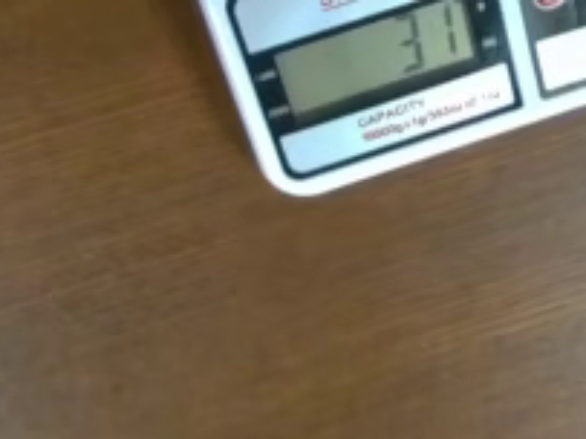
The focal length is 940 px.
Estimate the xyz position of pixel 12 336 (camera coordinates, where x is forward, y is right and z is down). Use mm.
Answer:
(290, -80, 33)

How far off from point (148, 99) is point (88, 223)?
0.133 feet

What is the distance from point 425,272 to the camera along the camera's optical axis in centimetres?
28.9

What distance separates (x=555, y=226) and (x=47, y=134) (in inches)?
5.96

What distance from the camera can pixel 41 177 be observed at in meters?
0.273

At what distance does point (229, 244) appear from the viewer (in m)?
0.282

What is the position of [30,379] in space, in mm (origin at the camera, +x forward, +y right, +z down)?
(295, -76, 46)

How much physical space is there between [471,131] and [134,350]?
0.394 feet

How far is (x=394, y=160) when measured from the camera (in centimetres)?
25.9

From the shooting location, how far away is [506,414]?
30.9 centimetres

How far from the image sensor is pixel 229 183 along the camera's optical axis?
0.904 feet

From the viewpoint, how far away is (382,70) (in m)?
0.246

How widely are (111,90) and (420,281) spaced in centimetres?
10.7

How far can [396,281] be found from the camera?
0.290 metres

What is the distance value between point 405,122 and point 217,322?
0.281 ft

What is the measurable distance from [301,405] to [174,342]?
45mm

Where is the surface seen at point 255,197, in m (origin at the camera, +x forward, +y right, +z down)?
(0.278, -0.010, -0.007)

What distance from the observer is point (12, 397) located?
297 millimetres
